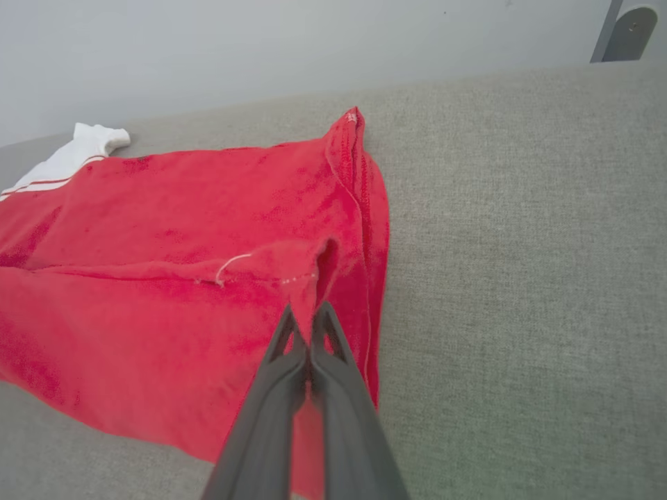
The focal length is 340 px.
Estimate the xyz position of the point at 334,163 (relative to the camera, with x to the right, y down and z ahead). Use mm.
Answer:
(0, -57, 233)

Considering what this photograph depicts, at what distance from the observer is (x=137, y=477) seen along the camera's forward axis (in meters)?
0.174

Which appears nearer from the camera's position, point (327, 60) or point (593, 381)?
point (593, 381)

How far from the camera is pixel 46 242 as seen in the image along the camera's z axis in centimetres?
27.3

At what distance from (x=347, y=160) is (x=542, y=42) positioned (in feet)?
1.225

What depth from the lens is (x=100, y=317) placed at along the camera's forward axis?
0.642ft

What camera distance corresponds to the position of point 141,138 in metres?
0.377

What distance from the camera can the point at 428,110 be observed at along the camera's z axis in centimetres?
27.7

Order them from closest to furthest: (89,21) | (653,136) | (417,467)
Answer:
1. (417,467)
2. (653,136)
3. (89,21)

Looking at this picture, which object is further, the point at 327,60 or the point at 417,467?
the point at 327,60

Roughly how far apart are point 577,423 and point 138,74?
662 mm

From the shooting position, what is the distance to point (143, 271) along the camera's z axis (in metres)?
0.215

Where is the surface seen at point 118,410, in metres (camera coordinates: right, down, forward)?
(-0.126, 0.094, 0.184)

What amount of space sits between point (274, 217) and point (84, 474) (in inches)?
7.81

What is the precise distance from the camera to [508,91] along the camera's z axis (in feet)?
0.874

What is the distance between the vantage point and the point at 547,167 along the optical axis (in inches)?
8.53

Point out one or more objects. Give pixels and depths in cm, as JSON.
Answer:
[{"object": "dark metal leg", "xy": [621, 28], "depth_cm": 42.6}]

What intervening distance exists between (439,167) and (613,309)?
0.126 meters
